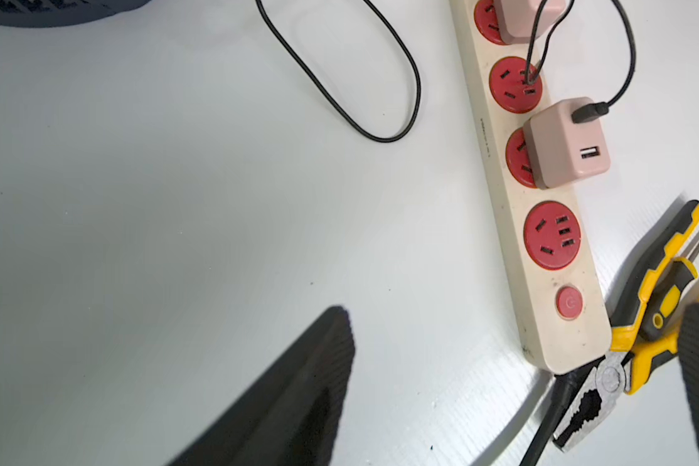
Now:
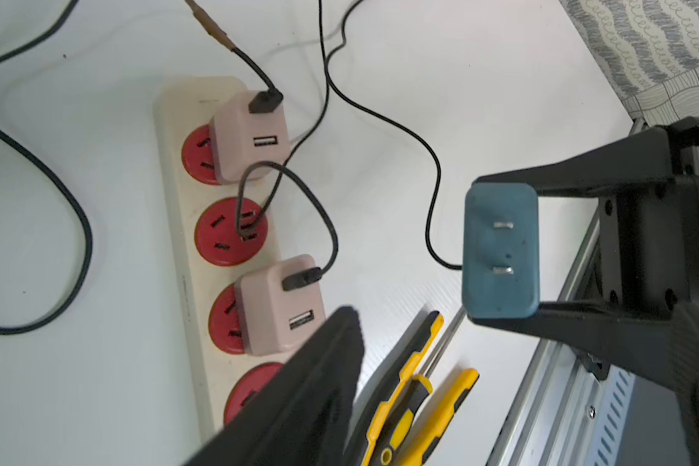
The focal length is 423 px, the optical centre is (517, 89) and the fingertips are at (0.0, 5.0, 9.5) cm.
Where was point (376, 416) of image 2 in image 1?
[645, 280]
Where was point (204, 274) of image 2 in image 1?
[499, 117]
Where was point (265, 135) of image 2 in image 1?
out of view
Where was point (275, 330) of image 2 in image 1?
[570, 158]
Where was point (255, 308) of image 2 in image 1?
[546, 142]
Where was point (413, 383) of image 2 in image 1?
[677, 264]
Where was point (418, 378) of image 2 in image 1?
[682, 260]
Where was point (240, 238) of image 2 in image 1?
[523, 91]
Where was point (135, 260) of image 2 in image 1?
[446, 104]
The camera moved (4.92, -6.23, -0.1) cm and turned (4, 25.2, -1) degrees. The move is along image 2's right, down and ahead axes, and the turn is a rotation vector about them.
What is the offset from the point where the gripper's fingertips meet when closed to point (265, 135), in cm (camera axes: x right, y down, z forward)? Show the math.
In image 1: out of view, so can't triangulate
Depth ≈ 23.1 cm
Right of the camera = (x − centre x) × depth / focal length = (265 − 517) × 23.1 / 423 = -13.8 cm
Down from the camera = (y − centre y) × depth / focal length = (135 − 89) × 23.1 / 423 = 2.5 cm
From the fingertips = (right, down, depth) − fingertips = (-13.8, 2.5, 23.1) − (0.0, 5.0, 9.5) = (-13.8, -2.5, 13.6) cm
Would the fingertips close on that exact spot? no
